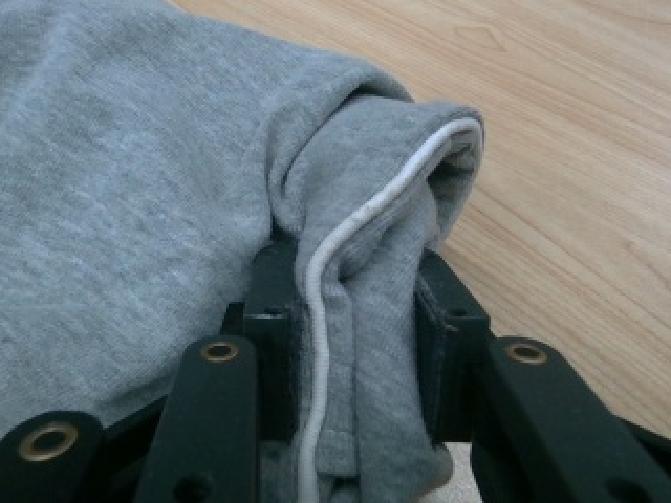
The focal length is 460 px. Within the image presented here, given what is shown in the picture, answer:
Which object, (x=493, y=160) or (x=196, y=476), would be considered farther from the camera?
(x=493, y=160)

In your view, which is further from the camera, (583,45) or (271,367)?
(583,45)

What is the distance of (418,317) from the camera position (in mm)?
80

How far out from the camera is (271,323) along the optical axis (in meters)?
0.069

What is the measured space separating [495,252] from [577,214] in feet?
0.106

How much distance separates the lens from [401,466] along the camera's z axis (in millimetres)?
75

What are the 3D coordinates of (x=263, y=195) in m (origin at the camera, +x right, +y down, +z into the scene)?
(-0.015, -0.011, 0.090)

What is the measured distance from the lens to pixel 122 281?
0.081m

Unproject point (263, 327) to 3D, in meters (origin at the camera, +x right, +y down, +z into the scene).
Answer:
(-0.011, 0.012, 0.069)

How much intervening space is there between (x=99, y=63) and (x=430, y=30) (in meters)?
0.133

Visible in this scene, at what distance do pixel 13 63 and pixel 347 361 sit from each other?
10.4 centimetres

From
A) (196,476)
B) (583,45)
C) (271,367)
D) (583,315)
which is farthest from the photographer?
(583,45)

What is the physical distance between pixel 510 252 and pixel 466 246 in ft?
0.044

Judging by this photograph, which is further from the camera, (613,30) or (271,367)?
(613,30)

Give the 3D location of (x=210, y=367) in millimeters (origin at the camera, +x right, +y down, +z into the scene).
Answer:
(-17, 16, 62)

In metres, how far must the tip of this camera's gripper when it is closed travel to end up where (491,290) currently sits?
0.048

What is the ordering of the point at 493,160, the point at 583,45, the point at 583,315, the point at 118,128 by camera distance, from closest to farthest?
the point at 118,128, the point at 583,315, the point at 493,160, the point at 583,45

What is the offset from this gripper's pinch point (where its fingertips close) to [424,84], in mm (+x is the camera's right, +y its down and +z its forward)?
(31, -67, 56)

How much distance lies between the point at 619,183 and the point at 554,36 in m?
0.072

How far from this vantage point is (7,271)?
0.269ft

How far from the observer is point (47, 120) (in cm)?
9.1

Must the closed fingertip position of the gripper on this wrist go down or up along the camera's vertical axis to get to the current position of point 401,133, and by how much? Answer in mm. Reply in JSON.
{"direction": "up", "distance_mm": 28}

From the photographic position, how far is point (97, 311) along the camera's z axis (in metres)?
0.079

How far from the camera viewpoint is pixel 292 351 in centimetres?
7.2

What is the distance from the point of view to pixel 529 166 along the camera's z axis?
0.511 feet

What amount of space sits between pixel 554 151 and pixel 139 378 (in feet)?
0.483

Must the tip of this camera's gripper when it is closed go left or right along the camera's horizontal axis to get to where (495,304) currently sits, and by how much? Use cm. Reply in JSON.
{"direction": "right", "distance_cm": 4.4}
